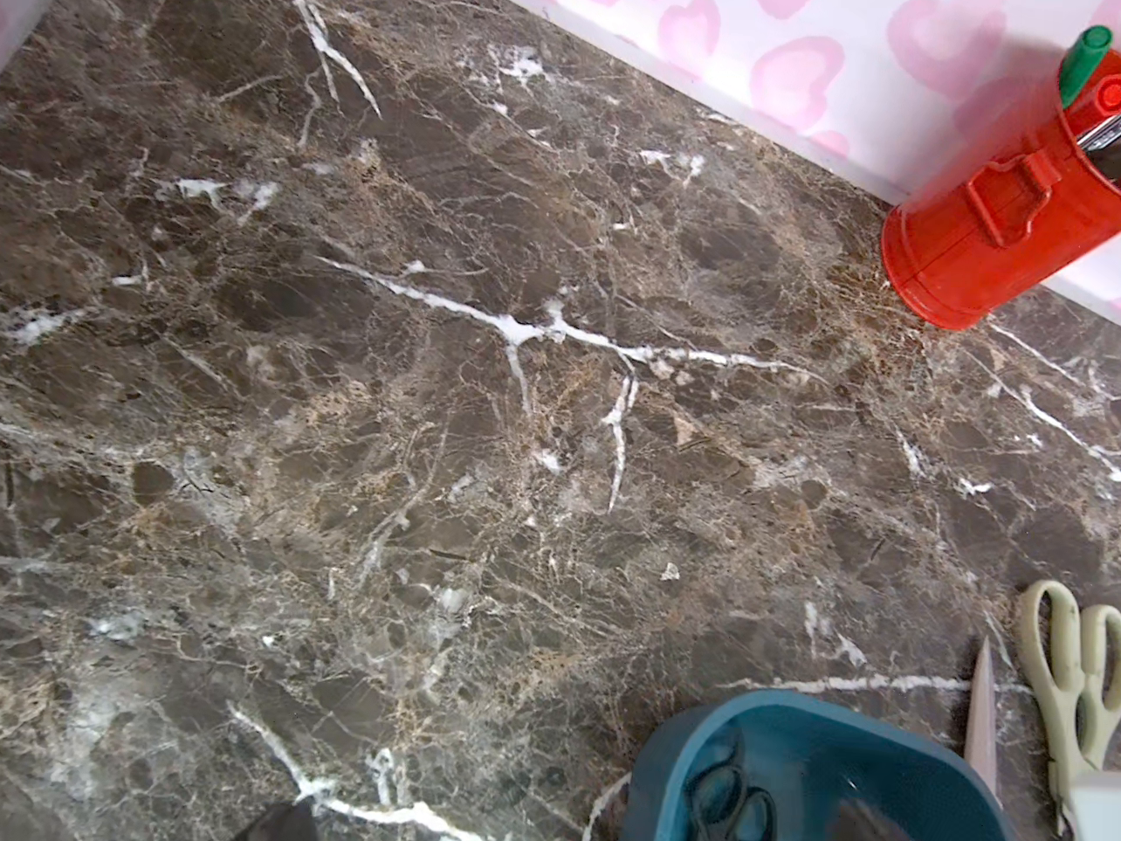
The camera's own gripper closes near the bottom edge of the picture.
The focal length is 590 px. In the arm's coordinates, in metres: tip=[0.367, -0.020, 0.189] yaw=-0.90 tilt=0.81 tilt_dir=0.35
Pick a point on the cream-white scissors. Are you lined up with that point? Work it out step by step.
Cream-white scissors: pixel (1079, 691)
Where the gripper would land if lowered vertically: (443, 743)
Offset right in the image ≈ 0.361 m
Offset up in the image ≈ 0.019 m
Image right, in the arm's axes = (cos(yaw), sin(yaw)) = (cos(-0.90), sin(-0.90)) = (0.622, -0.783)
Image up, in the arm's axes = (-sin(yaw), cos(yaw)) = (0.783, 0.622)
Move = offset right * image right + offset up * image up = 0.361 * (0.622, -0.783) + 0.019 * (0.783, 0.622) = (0.239, -0.271) m
Goal = tip + move = (0.367, -0.020) + (0.239, -0.271) = (0.606, -0.291) m
Length of the move = sqrt(0.239^2 + (-0.271)^2) = 0.361 m
Lined up (within 0.02 m)? 0.361 >= 0.02, so no
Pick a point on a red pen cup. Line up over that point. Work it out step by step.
Red pen cup: pixel (1021, 203)
Where the gripper would land if lowered vertically: (443, 743)
Offset right in the image ≈ 0.274 m
Offset up in the image ≈ 0.250 m
Image right, in the arm's axes = (cos(yaw), sin(yaw)) = (cos(-0.90), sin(-0.90)) = (0.622, -0.783)
Image up, in the arm's axes = (-sin(yaw), cos(yaw)) = (0.783, 0.622)
Move = offset right * image right + offset up * image up = 0.274 * (0.622, -0.783) + 0.250 * (0.783, 0.622) = (0.366, -0.059) m
Goal = tip + move = (0.367, -0.020) + (0.366, -0.059) = (0.733, -0.079) m
Length of the move = sqrt(0.366^2 + (-0.059)^2) = 0.371 m
Lined up to begin with (within 0.02 m)? 0.371 >= 0.02, so no
